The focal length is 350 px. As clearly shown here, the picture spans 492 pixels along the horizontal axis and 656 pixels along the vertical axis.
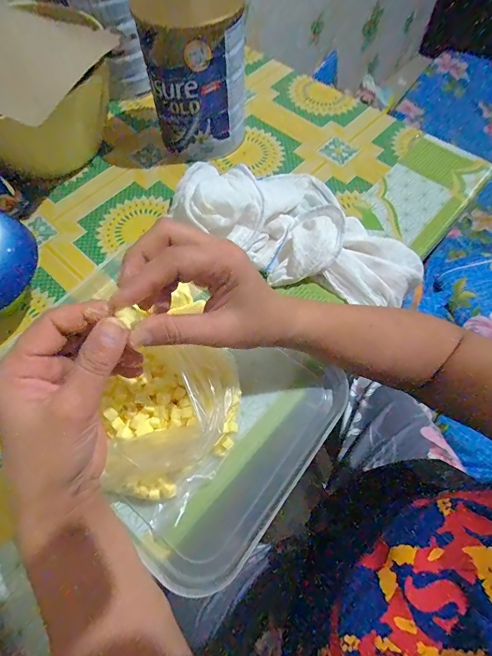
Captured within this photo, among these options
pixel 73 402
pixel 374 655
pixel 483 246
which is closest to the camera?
pixel 73 402

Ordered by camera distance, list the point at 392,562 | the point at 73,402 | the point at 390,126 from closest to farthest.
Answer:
the point at 73,402, the point at 392,562, the point at 390,126

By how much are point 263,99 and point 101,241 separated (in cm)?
36.3

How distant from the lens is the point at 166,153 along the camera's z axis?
522 mm

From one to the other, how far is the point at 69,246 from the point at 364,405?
1.835 ft

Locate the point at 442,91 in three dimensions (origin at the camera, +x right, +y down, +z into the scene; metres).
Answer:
(1.164, -1.400, 2.078)

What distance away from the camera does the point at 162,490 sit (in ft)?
0.991

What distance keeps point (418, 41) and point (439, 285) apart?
1.634 metres

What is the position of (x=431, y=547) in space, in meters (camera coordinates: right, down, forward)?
(0.144, 0.171, 0.272)

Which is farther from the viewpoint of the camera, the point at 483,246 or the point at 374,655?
the point at 483,246

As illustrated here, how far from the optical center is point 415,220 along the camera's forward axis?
0.458m

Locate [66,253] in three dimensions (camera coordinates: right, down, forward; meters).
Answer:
(-0.225, -0.093, 0.441)

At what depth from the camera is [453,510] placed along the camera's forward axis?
283 millimetres

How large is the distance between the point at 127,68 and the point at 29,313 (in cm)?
41.5

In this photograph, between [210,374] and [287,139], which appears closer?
[210,374]

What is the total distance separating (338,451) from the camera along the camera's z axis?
0.623 meters

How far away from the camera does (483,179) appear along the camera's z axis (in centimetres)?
50.0

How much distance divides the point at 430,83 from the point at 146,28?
2317mm

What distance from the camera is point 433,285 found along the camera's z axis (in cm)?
112.0

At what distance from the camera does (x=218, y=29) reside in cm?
38.5

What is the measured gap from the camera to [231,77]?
0.436 metres

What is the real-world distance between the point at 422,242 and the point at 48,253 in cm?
54.8

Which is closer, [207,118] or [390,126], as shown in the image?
[207,118]
